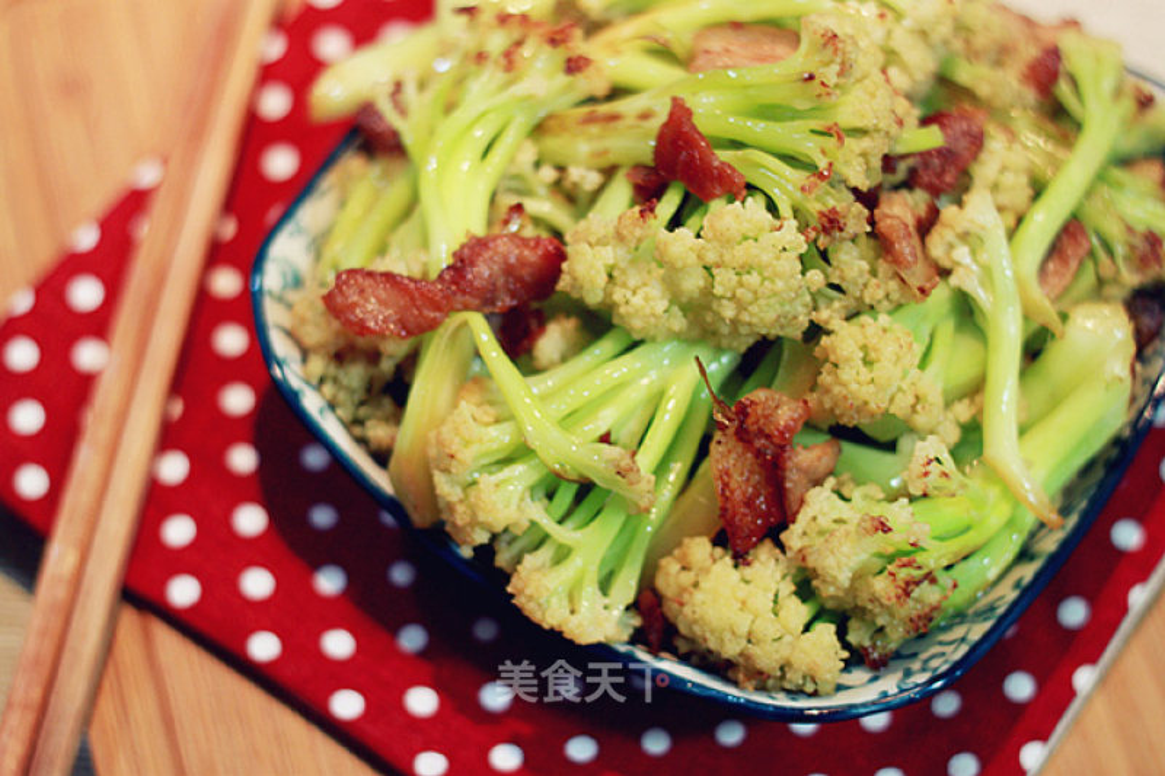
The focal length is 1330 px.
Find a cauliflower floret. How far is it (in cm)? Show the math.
Position in the image: (695, 275)
Opposite edges: (564, 267), (820, 284)
Size in the image = √((820 - 564)² + (284 - 267)²) = 257 px
Actual size ≈ 4.4 cm
Distance from the camera = focal length × actual size / size in the image = 1330 × 4.4 / 257 = 22.8 cm
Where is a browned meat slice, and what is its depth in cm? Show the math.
Position in the image: (452, 287)
Opposite edges: (332, 313), (565, 258)
Size in the image = √((565 - 332)² + (313 - 258)²) = 239 px
Actual size ≈ 4.3 cm
Distance from the camera = focal length × actual size / size in the image = 1330 × 4.3 / 239 = 23.9 cm
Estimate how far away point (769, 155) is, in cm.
23.6
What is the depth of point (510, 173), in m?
0.253
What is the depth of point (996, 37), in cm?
25.6
